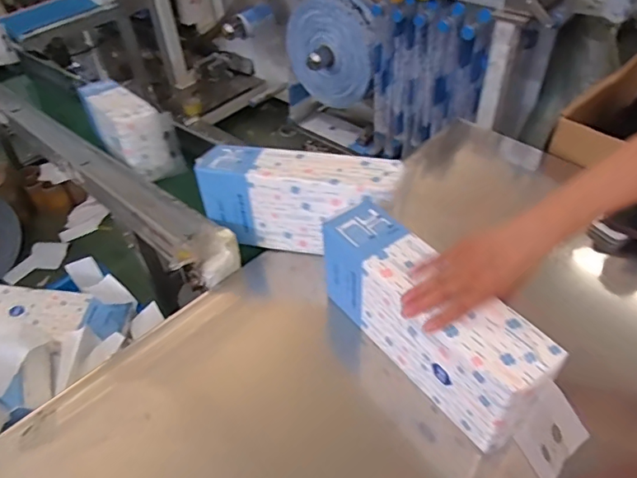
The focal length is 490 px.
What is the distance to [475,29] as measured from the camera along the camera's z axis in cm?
139.7

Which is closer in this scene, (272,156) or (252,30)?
(272,156)

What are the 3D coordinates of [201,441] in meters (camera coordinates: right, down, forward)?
(-0.165, 0.284, 0.688)

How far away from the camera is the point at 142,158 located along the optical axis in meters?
1.056

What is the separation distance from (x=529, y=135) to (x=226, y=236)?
1293mm

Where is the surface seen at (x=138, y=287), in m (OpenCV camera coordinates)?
(-0.762, 0.203, 2.056)

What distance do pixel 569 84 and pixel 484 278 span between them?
1.227 m

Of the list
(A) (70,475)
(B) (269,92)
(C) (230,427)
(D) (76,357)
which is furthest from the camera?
(B) (269,92)

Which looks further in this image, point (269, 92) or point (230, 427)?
point (269, 92)

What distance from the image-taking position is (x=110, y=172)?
43.18 inches

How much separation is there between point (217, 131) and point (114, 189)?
1163mm

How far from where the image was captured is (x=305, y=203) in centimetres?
79.0

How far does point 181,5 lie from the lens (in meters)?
2.317

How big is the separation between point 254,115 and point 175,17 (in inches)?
22.43

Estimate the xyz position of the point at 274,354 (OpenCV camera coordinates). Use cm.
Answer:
(-7.0, 18.4, 78.2)

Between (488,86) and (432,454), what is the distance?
1.059 metres

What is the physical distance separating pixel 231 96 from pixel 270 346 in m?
1.980

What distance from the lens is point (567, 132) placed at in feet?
3.356

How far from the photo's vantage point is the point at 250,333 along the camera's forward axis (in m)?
0.785

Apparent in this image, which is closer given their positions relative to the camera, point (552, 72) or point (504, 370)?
point (504, 370)

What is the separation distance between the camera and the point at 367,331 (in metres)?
0.737

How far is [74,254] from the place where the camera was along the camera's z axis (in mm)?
1976

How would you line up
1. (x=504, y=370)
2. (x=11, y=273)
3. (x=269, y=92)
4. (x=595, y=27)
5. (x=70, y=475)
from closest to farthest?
(x=504, y=370) < (x=70, y=475) < (x=595, y=27) < (x=11, y=273) < (x=269, y=92)
